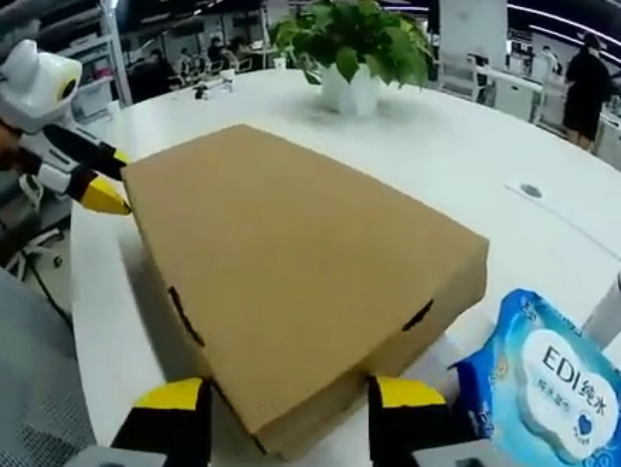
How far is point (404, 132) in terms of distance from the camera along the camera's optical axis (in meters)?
0.569

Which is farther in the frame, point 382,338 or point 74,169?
point 74,169

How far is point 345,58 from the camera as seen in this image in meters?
0.508

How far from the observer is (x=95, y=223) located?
0.356 m

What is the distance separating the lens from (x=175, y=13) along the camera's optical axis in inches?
183.73

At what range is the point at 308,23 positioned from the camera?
54.4 cm

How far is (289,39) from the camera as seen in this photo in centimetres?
57.9

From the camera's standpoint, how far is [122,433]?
0.058 m

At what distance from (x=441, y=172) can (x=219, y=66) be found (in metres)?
6.197

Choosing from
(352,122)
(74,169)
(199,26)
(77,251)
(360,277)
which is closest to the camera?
(360,277)

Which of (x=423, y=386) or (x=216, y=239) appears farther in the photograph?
(x=216, y=239)

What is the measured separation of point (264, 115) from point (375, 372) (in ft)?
2.318

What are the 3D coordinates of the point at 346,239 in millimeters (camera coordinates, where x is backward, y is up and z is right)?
(-150, -3, 18)

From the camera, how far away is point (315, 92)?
90.8cm

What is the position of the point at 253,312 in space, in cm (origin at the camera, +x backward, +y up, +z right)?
(-11.6, -3.2, -2.3)

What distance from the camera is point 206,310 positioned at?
117mm

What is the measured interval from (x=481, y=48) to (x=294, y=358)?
5.800m

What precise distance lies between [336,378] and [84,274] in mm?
322

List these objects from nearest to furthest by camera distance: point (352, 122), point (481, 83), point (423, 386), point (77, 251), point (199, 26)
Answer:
point (423, 386) < point (77, 251) < point (352, 122) < point (481, 83) < point (199, 26)

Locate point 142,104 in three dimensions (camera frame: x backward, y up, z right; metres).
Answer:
(-1.223, 0.663, -0.822)

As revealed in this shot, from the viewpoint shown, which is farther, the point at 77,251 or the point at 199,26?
the point at 199,26

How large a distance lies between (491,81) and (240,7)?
5.481 m

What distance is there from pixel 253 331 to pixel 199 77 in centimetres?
633.5
